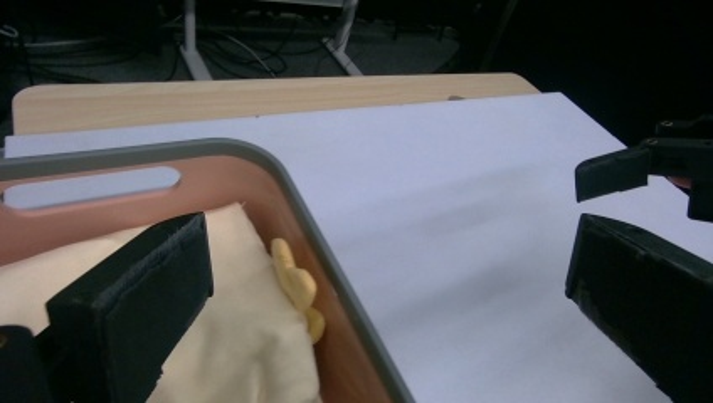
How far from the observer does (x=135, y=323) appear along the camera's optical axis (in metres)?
0.060

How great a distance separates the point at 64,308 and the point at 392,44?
241.6 centimetres

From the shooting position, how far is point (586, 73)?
49.82 inches

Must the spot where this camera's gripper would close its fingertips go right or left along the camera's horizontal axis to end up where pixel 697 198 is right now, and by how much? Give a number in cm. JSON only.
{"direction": "right", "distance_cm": 17.5}

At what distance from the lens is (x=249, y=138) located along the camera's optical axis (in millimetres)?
365

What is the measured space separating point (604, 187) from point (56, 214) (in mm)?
318

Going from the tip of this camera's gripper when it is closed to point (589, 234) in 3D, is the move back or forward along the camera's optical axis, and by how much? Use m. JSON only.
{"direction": "back", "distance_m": 0.034}

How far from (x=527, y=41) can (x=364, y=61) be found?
33.76 inches

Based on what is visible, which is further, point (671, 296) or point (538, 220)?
point (538, 220)

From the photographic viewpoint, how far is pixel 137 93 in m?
0.392

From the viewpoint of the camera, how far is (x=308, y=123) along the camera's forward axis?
0.407 m

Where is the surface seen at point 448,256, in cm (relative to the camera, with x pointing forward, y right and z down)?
(34.2, 8.6, 5.1)

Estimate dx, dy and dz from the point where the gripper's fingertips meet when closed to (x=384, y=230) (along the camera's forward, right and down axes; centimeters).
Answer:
(22.6, 1.6, 2.0)

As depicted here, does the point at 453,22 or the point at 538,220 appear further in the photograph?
the point at 453,22

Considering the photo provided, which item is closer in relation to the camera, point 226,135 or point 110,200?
point 110,200

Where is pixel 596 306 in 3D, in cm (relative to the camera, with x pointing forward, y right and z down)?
(7.9, 5.2, 2.3)

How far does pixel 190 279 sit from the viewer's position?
0.255ft

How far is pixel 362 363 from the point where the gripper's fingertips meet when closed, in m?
0.093

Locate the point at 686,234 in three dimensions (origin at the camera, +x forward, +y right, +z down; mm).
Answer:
(493, 450, 44)

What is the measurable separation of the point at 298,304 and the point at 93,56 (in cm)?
167.1

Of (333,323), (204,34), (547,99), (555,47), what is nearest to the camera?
(333,323)

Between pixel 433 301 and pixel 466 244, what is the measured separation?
81 millimetres

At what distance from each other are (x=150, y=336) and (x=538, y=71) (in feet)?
5.328

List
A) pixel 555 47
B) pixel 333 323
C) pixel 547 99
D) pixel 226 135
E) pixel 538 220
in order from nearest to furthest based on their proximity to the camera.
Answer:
1. pixel 333 323
2. pixel 226 135
3. pixel 538 220
4. pixel 547 99
5. pixel 555 47

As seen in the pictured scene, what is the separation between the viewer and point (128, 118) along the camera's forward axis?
36.4cm

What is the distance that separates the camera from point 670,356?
0.210 feet

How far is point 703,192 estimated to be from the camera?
0.635ft
